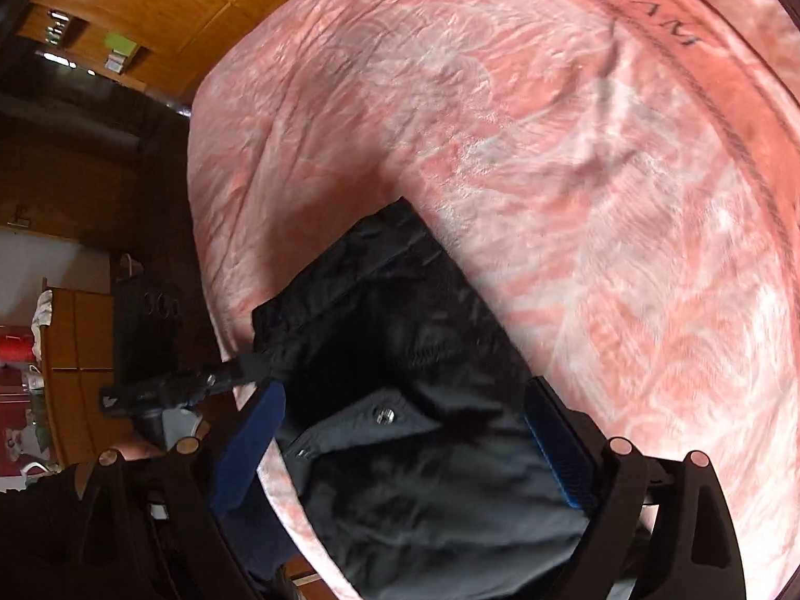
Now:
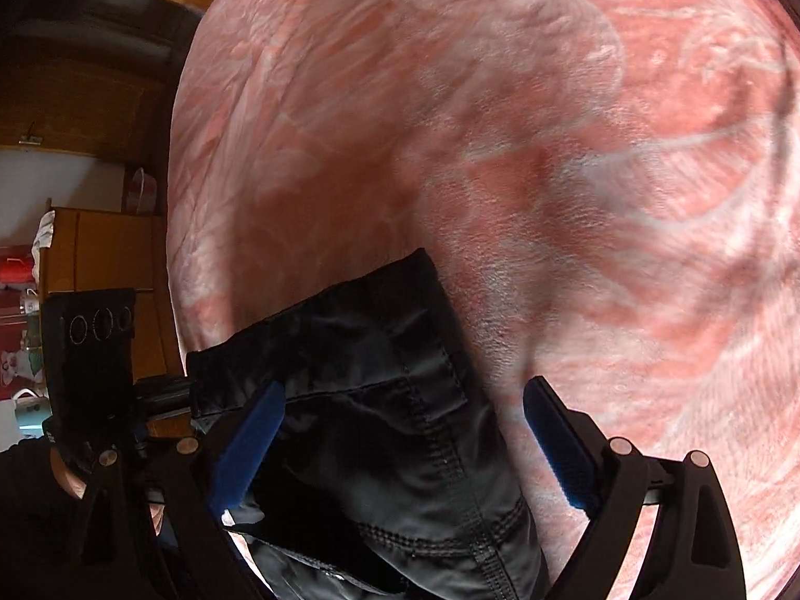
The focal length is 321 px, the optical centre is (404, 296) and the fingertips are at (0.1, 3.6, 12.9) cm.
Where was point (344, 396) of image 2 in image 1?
[375, 273]
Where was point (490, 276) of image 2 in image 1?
[443, 212]
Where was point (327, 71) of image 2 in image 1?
[327, 128]
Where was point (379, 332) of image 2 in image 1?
[390, 230]
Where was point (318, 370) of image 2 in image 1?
[358, 265]
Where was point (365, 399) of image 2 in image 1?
[389, 267]
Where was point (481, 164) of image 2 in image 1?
[426, 160]
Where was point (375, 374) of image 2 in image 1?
[392, 252]
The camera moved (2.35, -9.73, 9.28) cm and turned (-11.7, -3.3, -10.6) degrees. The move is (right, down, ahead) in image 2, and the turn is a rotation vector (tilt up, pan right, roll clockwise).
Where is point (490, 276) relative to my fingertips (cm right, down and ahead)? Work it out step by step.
In image 1: (443, 212)
Lens distortion: small
With the camera's turn undone = (443, 212) rotated by (11.7, 3.3, 10.6) degrees = (488, 147)
Disparity in y = 147 - 276 = -129 px
Pixels from centre = 147 - 296 = -149 px
Depth = (focal length × move down - pixels from centre × move ahead) / disparity = (321 × (-9.73) - (-149) × 9.28) / (-129) = (-3123.33 - (-1382.72)) / (-129) = -1740.61 / (-129) = 13.5 cm
Right of the camera = (x - centre x) × depth / focal length = (490 - 404) × 13.5 / 321 = 3.6 cm
Down from the camera = (y - centre y) × depth / focal length = (276 - 296) × 13.5 / 321 = -0.8 cm
Offset = (right, down, depth) - fingertips = (3.6, -0.8, 13.5) - (0.1, 3.6, 12.9) = (3.5, -4.4, 0.6) cm
Would closing now pinch that exact spot? no
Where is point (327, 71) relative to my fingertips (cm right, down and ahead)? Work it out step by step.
In image 1: (327, 128)
Lens distortion: too large to triangulate
Depth ≈ 16.1 cm
Right of the camera ≈ -4.9 cm
Down from the camera ≈ -14.2 cm
Offset = (right, down, depth) - fingertips = (-4.9, -14.2, 16.1) - (0.1, 3.6, 12.9) = (-5.0, -17.8, 3.2) cm
Would closing now pinch that exact spot? no
